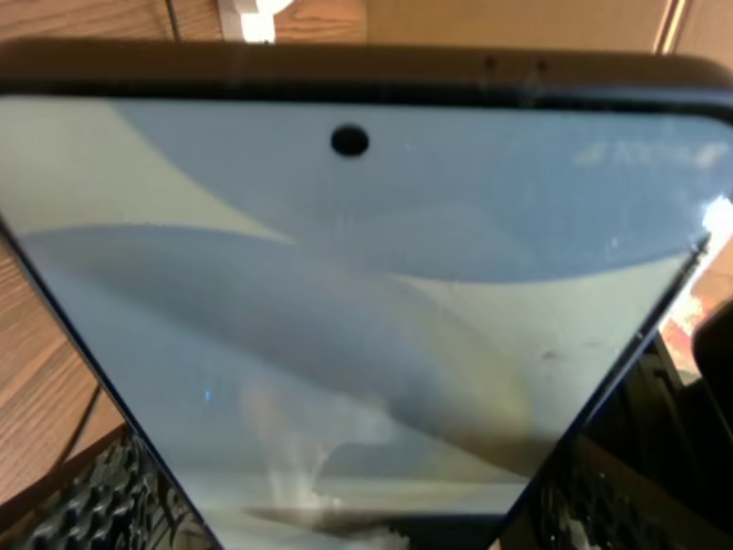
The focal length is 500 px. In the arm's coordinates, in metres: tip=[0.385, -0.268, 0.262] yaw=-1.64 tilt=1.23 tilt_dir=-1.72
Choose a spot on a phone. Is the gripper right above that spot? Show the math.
Phone: pixel (362, 245)
Spot straight below the gripper: (356, 451)
Gap right in the picture ≈ -0.014 m
Gap up in the picture ≈ 0.052 m
Picture right, in the arm's axes = (cos(yaw), sin(yaw)) = (cos(-1.64), sin(-1.64)) = (-0.069, -0.998)
Picture up, in the arm's axes = (-sin(yaw), cos(yaw)) = (0.998, -0.069)
Move = gap right × picture right + gap up × picture up = -0.014 × (-0.069, -0.998) + 0.052 × (0.998, -0.069) = (0.053, 0.010) m
Target = tip + move = (0.385, -0.268) + (0.053, 0.010) = (0.438, -0.258) m
Length of the move = √(0.053² + 0.010²) = 0.054 m
Lined up (within 0.02 m)? 0.054 ≥ 0.02, so no
